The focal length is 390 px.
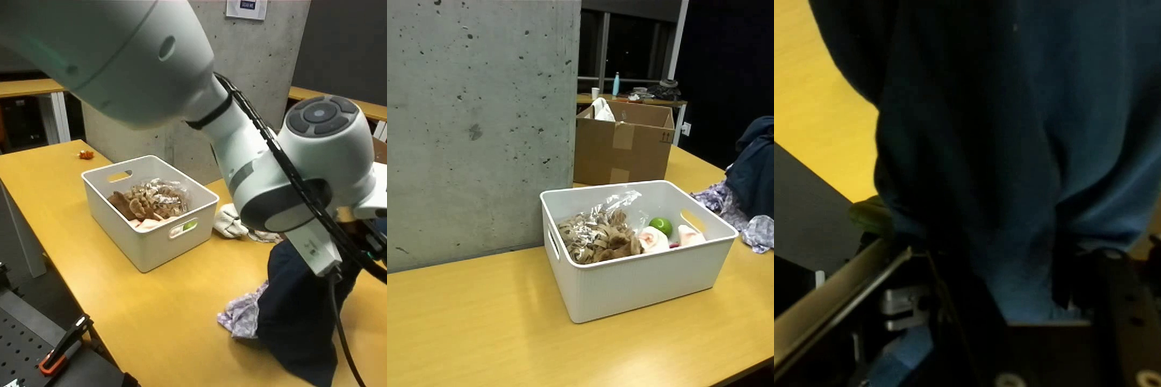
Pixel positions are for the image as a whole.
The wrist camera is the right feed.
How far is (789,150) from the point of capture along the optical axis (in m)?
0.502

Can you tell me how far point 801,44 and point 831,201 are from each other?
1810 millimetres

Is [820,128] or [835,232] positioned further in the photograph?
[835,232]

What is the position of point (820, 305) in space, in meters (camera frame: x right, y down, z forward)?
(-0.037, 0.028, 0.095)

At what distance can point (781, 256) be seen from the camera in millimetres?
2555

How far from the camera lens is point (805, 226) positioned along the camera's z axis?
2.270 meters

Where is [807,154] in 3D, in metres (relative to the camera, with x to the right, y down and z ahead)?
(-0.218, -0.053, 0.517)

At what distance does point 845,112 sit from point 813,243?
7.310 feet

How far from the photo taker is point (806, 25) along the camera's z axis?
0.356m

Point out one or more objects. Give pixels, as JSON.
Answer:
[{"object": "cloth", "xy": [1004, 134]}]

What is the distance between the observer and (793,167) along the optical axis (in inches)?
69.09

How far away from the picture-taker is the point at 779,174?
70.14 inches

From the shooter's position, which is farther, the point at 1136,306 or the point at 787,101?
the point at 787,101

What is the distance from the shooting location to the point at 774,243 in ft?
7.773

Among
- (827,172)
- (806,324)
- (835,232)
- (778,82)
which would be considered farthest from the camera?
(835,232)

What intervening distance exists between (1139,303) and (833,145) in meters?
0.478

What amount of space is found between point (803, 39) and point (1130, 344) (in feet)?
1.275

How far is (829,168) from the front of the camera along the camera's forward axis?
55.4 cm
